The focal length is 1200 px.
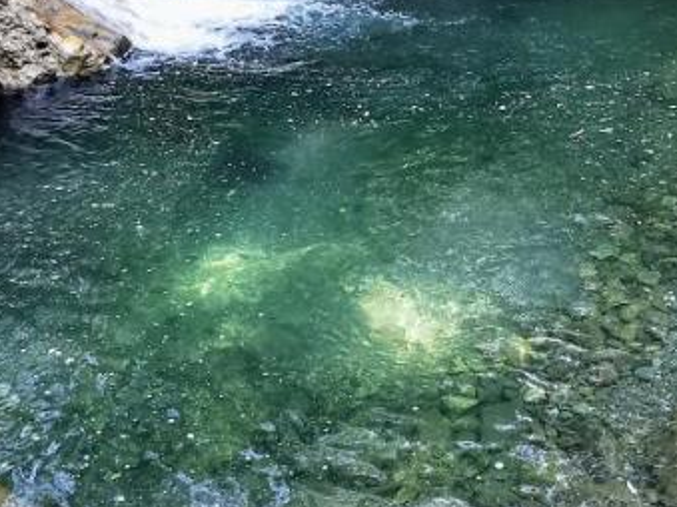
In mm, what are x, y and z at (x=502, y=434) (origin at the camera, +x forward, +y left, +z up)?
(4765, -656, -714)

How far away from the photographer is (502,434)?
477 cm

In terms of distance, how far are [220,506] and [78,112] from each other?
3.85 meters

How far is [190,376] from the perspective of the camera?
5206mm

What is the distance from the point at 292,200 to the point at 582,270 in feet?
5.47

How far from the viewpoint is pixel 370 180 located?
6.71 meters

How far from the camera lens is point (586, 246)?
233 inches

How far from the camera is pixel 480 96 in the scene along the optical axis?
7.62 meters

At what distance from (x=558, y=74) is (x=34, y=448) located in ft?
14.7

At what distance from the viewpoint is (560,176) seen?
660 cm

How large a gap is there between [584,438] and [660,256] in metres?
1.41

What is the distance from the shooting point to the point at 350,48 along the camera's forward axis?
330 inches

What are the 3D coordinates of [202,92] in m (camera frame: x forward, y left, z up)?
(7.85, 0.88, 1.06)

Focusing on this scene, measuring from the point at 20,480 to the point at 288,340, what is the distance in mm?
1333

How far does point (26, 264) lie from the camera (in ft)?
19.8

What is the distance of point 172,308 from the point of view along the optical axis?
565cm

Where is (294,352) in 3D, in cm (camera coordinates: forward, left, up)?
(533, 19, -43)
